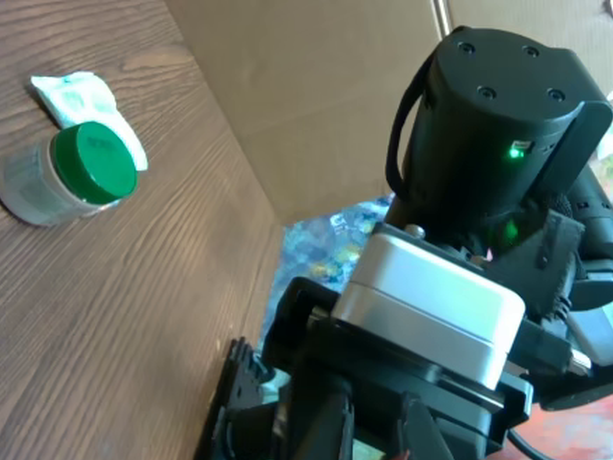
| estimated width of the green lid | 6 centimeters. |
